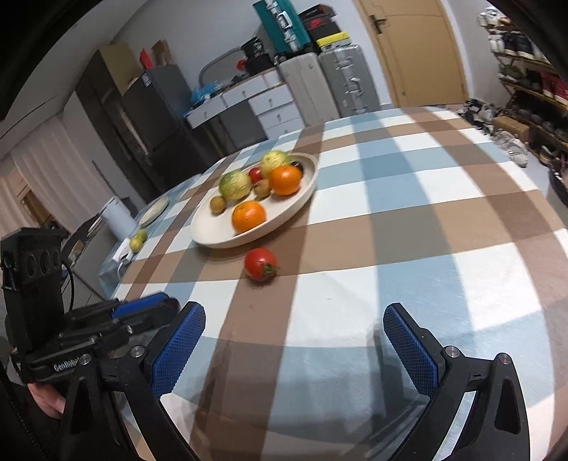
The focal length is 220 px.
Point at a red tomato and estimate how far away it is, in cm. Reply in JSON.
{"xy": [261, 265], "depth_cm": 18.4}
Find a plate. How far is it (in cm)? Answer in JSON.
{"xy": [160, 204], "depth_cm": 88.4}
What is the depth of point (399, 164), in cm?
24.6
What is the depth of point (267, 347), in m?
0.15
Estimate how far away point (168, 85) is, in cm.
143.3
